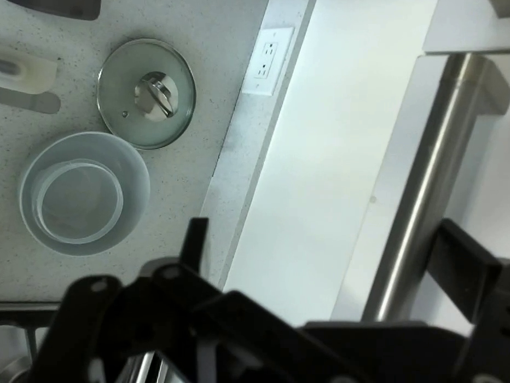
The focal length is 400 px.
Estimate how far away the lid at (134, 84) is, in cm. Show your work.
Physical span ≈ 16.8 cm
Opposite edges: (103, 66), (190, 119)
Span in pixels = √((190 - 103)² + (119 - 66)²) = 102 px
Distance from the camera = focal length × physical span / span in pixels = 400 × 16.8 / 102 = 65.9 cm
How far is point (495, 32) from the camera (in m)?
0.17
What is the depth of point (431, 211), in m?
0.15
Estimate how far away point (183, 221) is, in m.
0.76
